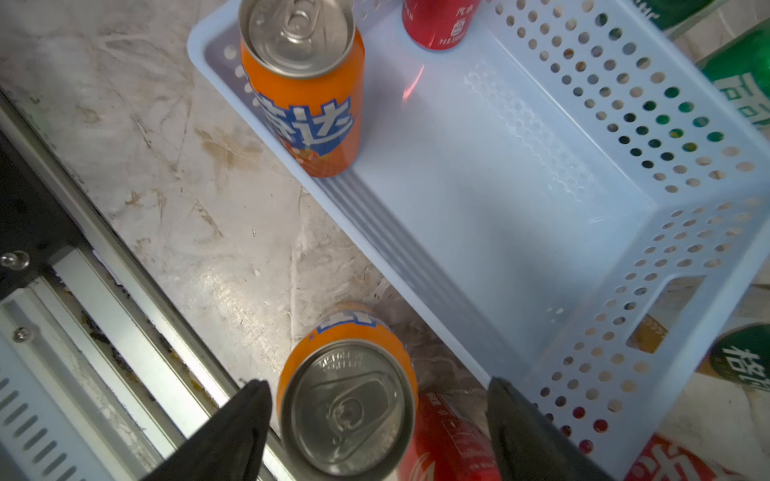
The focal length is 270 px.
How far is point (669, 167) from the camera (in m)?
0.236
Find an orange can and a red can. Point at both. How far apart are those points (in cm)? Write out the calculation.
Orange can: pixel (303, 54), depth: about 12.8 cm
Red can: pixel (437, 21), depth: about 22.9 cm
Difference across the image: about 12.4 cm
Depth difference = 22.9 - 12.8 = 10.1 cm
Straight-line distance = sqrt(difference across the image^2 + depth difference^2) = sqrt(12.4^2 + 10.1^2) = 16.0 cm
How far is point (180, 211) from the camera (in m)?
0.224
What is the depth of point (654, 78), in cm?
20.7
